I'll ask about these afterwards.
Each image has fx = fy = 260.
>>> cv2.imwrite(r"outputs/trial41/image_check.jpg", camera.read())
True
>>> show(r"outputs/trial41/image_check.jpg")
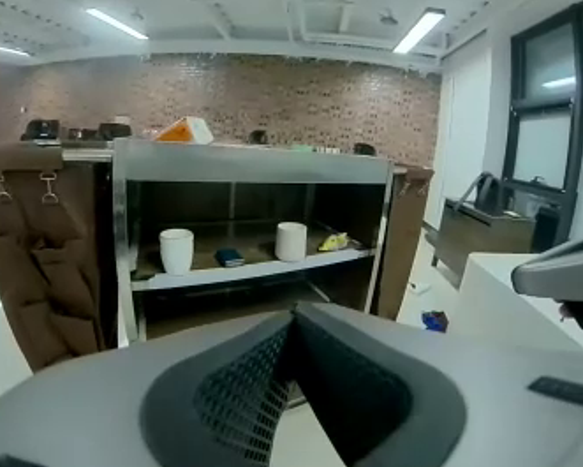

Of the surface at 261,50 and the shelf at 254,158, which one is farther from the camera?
The surface at 261,50 is deeper.

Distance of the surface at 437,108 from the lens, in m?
I'd estimate 3.74 m.

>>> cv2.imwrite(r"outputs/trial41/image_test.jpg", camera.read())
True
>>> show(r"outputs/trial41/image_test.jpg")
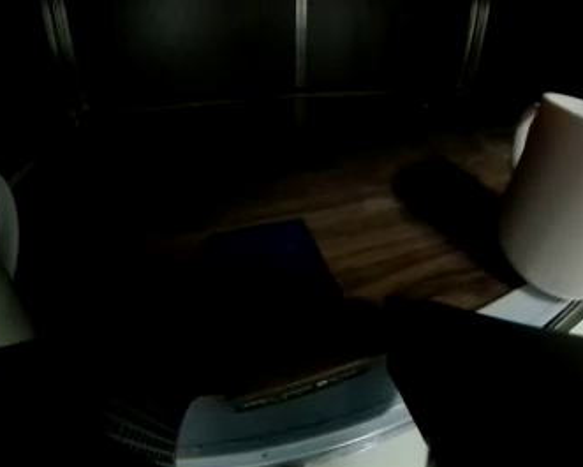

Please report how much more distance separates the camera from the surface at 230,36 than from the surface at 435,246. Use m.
Just about 0.16 m.

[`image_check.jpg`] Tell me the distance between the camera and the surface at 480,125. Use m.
Looks like 2.67 m.

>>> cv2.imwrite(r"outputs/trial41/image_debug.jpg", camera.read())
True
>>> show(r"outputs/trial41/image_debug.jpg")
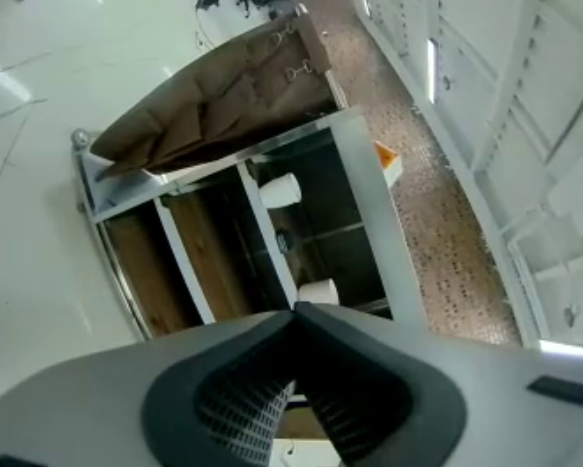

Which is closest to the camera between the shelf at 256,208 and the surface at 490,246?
Going with the shelf at 256,208.

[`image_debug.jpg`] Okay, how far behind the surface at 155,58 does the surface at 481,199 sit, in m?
By about 2.04 m.

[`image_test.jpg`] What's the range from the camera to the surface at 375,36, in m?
The depth is 0.35 m.

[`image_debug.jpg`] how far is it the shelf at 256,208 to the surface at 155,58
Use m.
roughly 1.63 m

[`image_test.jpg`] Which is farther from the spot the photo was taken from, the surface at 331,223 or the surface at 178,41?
The surface at 178,41 lies farther out.

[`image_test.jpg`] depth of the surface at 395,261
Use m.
Approximately 0.14 m.

